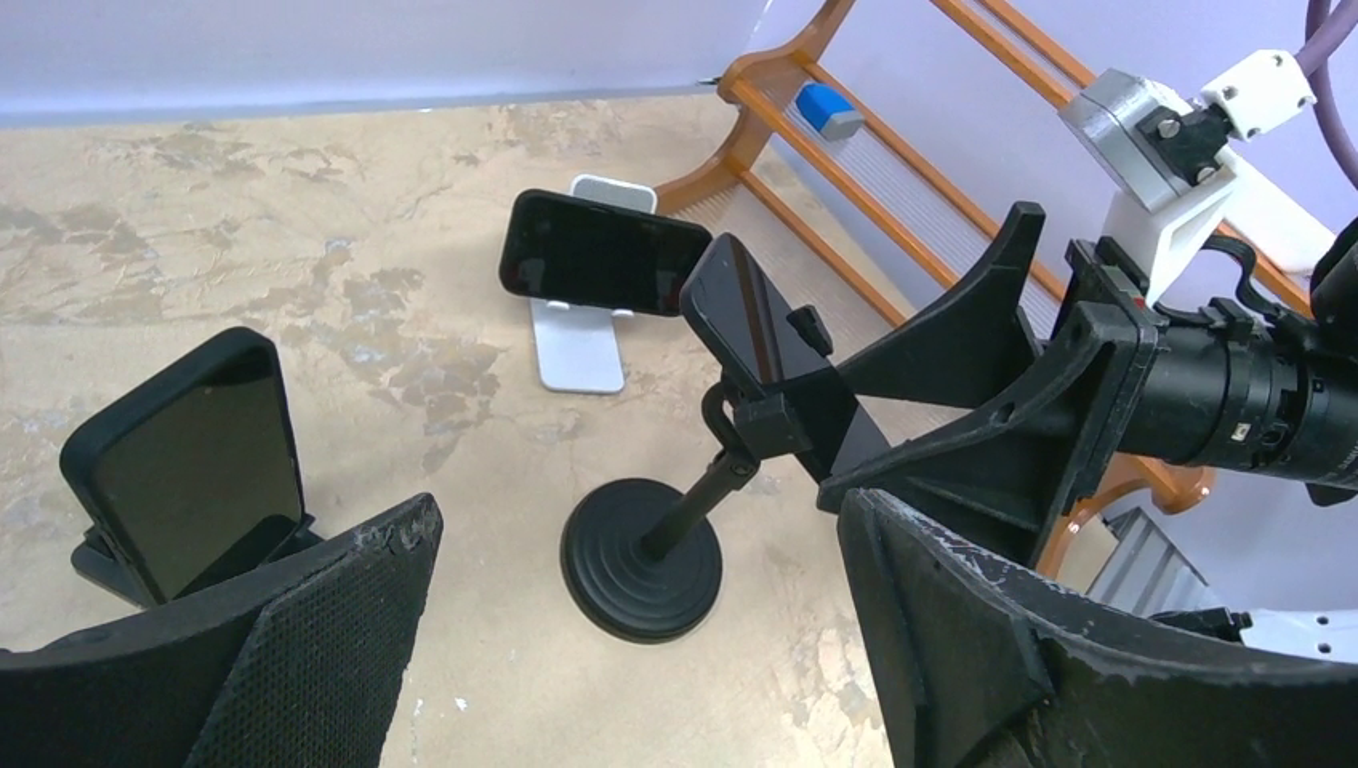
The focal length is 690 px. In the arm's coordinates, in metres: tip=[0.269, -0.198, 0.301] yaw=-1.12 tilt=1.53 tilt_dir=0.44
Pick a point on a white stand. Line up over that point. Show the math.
White stand: pixel (572, 328)
Going straight down, the gripper lands: below the picture
Error right in the picture ≈ 0.026 m
Error up in the picture ≈ 0.311 m
Picture right, in the arm's axes = (cos(yaw), sin(yaw)) = (cos(-1.12), sin(-1.12)) = (0.436, -0.900)
Picture up, in the arm's axes = (-sin(yaw), cos(yaw)) = (0.900, 0.436)
Move = error right · picture right + error up · picture up = 0.026 · (0.436, -0.900) + 0.311 · (0.900, 0.436) = (0.291, 0.112) m
Target = tip + move = (0.269, -0.198) + (0.291, 0.112) = (0.560, -0.086) m
Length of the move = √(0.291² + 0.112²) = 0.312 m
Lined up before the move (within 0.02 m)? 0.312 ≥ 0.02, so no
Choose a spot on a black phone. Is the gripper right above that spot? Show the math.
Black phone: pixel (596, 255)
Going straight down, the gripper lands: below the picture
Error right in the picture ≈ 0.021 m
Error up in the picture ≈ 0.311 m
Picture right, in the arm's axes = (cos(yaw), sin(yaw)) = (cos(-1.12), sin(-1.12)) = (0.436, -0.900)
Picture up, in the arm's axes = (-sin(yaw), cos(yaw)) = (0.900, 0.436)
Move = error right · picture right + error up · picture up = 0.021 · (0.436, -0.900) + 0.311 · (0.900, 0.436) = (0.289, 0.117) m
Target = tip + move = (0.269, -0.198) + (0.289, 0.117) = (0.558, -0.081) m
Length of the move = √(0.289² + 0.117²) = 0.312 m
Lined up (within 0.02 m)? 0.312 ≥ 0.02, so no
